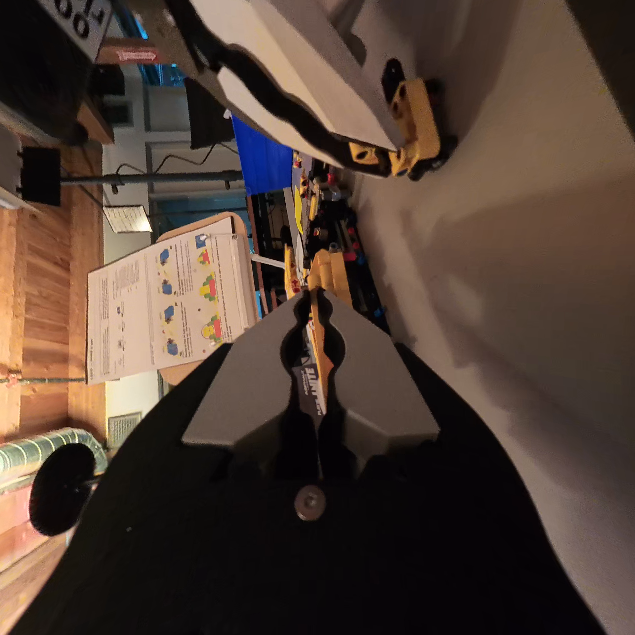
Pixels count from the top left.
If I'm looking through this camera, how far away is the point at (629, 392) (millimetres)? 66 mm
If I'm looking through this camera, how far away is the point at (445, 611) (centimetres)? 3.8 cm
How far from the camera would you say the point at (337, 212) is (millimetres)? 228 mm
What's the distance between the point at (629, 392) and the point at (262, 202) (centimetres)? 228.7 cm
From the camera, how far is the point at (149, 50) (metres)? 3.249 m
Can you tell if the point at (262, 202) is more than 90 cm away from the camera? Yes
